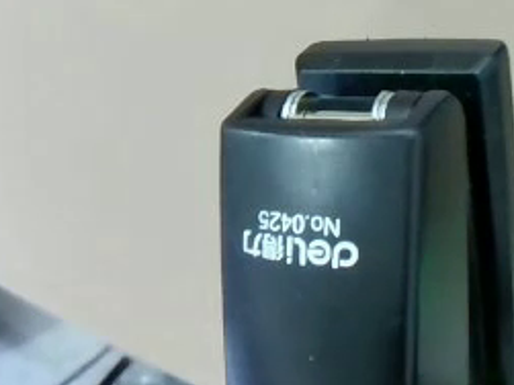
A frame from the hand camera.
depth at the little white label at (291, 240) (cm): 9
